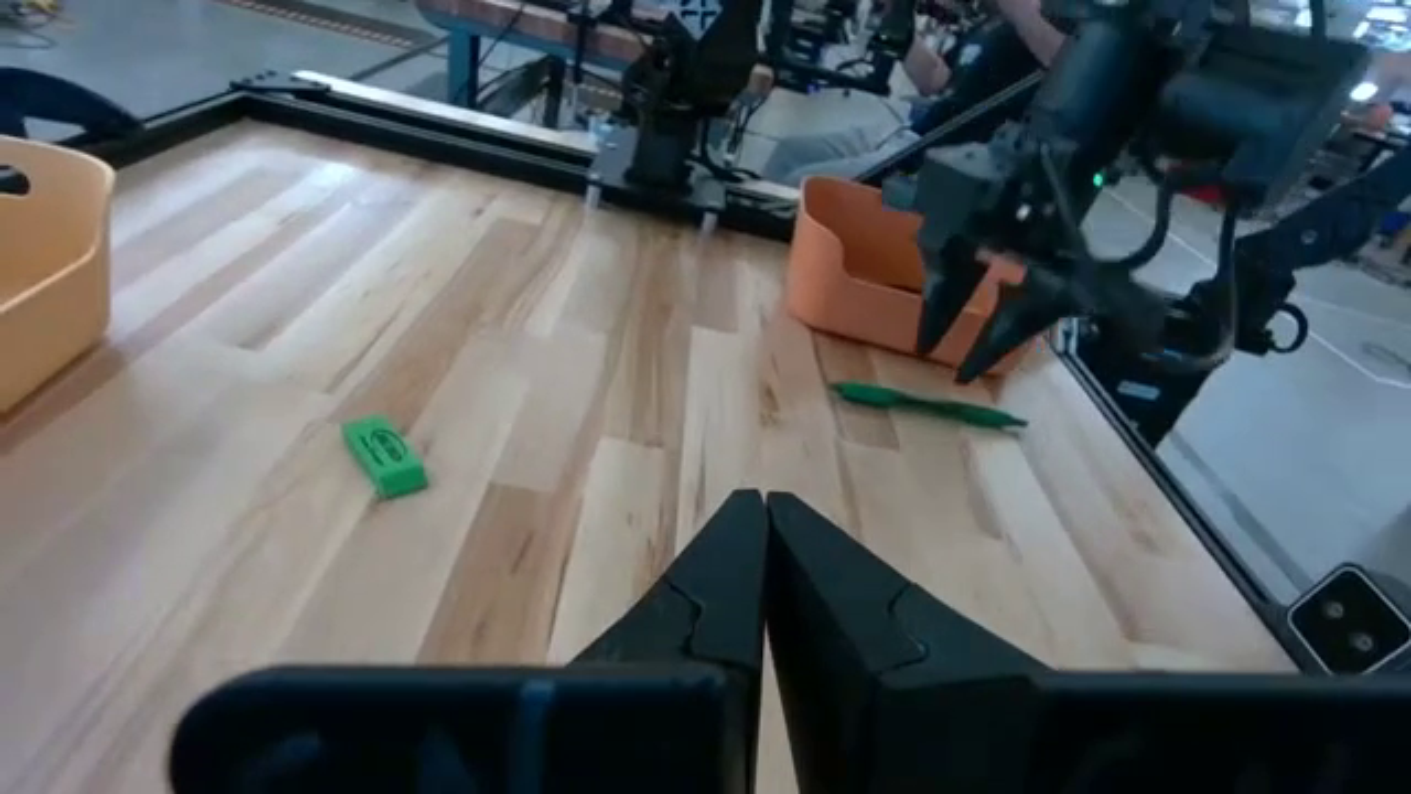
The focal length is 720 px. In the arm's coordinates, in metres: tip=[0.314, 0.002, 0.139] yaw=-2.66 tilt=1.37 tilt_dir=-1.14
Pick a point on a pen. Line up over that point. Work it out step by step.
Pen: pixel (927, 406)
Spot straight below the gripper: below the picture
Gap right in the picture: about 0.168 m
Gap up in the picture: about 0.316 m
Picture right, in the arm's axes = (cos(yaw), sin(yaw)) = (cos(-2.66), sin(-2.66)) = (-0.886, -0.463)
Picture up, in the arm's axes = (-sin(yaw), cos(yaw)) = (0.463, -0.886)
Move = gap right * picture right + gap up * picture up = 0.168 * (-0.886, -0.463) + 0.316 * (0.463, -0.886) = (-0.003, -0.358) m
Target = tip + move = (0.314, 0.002) + (-0.003, -0.358) = (0.311, -0.356) m
Distance to move = sqrt((-0.003)^2 + (-0.358)^2) = 0.358 m
Lined up before moving (within 0.02 m)? 0.358 >= 0.02, so no
